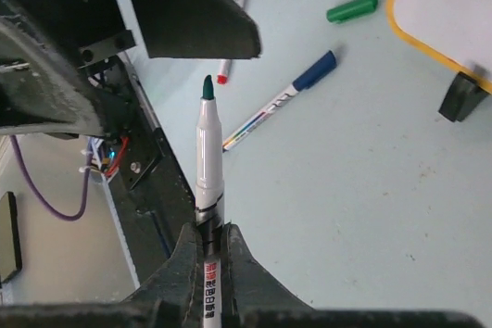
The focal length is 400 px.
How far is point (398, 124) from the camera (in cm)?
29.2
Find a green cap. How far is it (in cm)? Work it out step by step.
Pixel: (362, 6)
Endpoints: (327, 19), (377, 0)
Size in the image = √((377 - 327)² + (19 - 0)²) = 53 px
True size ≈ 4.2 cm
Distance = focal length · true size / size in the image = 400 · 4.2 / 53 = 31.7 cm
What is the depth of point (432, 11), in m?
0.244
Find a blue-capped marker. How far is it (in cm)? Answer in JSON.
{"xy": [324, 65], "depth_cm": 33.4}
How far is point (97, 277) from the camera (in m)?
0.538
